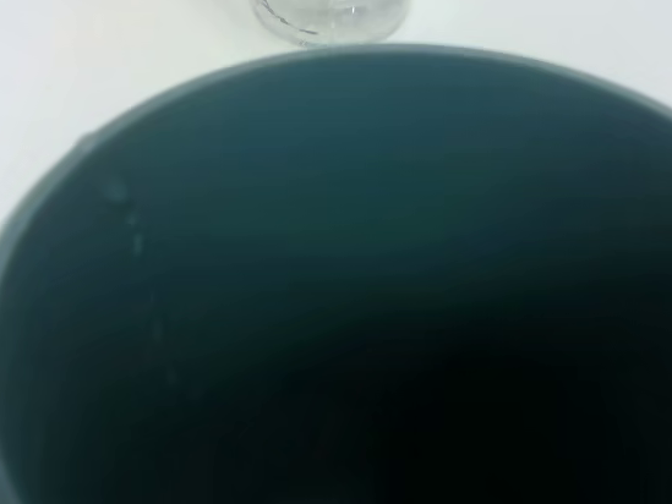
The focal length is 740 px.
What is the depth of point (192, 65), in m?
0.28
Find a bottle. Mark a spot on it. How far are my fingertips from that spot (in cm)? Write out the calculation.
Where the fingertips would meet: at (384, 468), depth: about 12.0 cm
Bottle: at (307, 16), depth: about 28.8 cm
Forward = object depth - fingertip depth = 28.8 - 12.0 = 16.8 cm
Right of the fingertips: about -2.6 cm
Down from the fingertips: about -13.3 cm
Total distance = sqrt(forward^2 + right^2 + down^2) = sqrt(16.8^2 + (-2.6)^2 + (-13.3)^2) = 21.6 cm
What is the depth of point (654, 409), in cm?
11.6
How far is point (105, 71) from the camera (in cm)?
27.4
